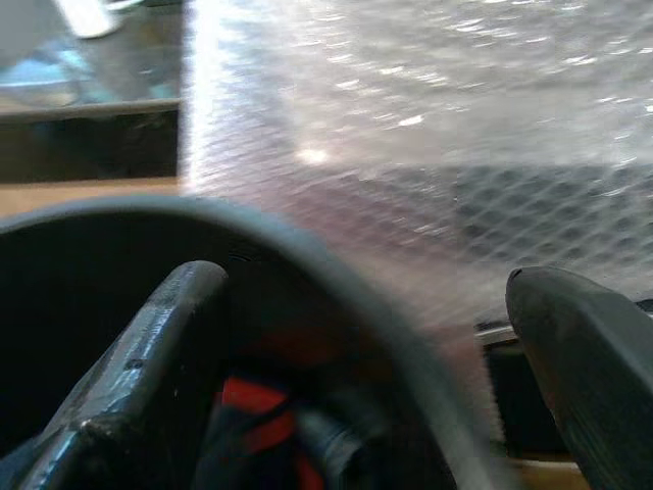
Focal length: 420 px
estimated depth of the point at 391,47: 0.136 meters
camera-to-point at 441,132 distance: 0.141 meters
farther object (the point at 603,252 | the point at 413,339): The point at 603,252
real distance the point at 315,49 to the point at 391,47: 0.027 meters
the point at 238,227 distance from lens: 0.144 meters
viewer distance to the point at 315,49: 0.145 meters
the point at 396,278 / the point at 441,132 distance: 0.069 meters
